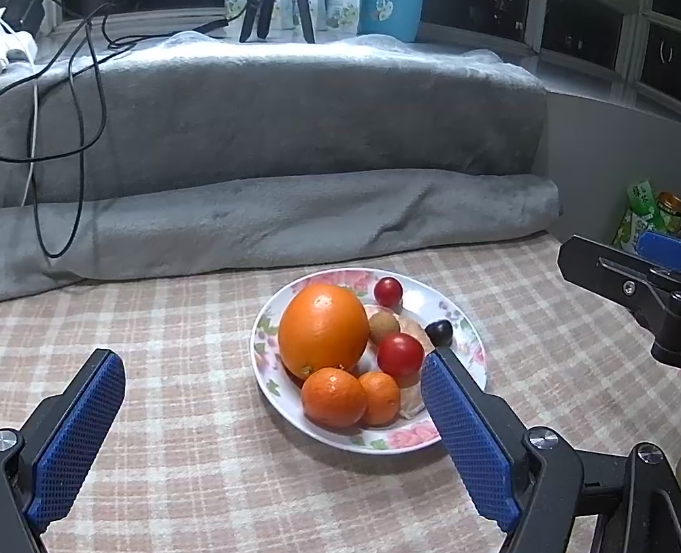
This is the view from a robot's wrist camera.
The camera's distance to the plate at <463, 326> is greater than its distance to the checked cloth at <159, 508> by 12.5 cm.
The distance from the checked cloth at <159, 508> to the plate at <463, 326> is 26.3 cm.
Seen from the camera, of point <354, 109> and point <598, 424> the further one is point <354, 109>.
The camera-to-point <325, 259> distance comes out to 42.6 cm.
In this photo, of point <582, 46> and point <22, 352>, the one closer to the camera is point <22, 352>.
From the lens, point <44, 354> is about 28.1 cm away.
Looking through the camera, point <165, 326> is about 33.3 cm away.
